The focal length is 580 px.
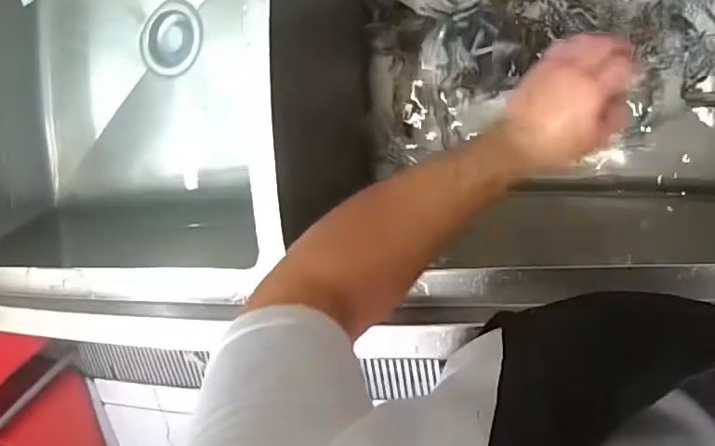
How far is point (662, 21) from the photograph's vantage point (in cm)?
61.9

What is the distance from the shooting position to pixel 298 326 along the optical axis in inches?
13.39

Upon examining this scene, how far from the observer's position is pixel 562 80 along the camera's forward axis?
0.451 metres

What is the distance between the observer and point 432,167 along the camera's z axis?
43.8 centimetres

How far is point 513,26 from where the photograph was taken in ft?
2.258

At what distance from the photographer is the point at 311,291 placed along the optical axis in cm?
40.0

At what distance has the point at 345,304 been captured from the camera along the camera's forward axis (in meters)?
0.418

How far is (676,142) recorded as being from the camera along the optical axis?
69.2 centimetres
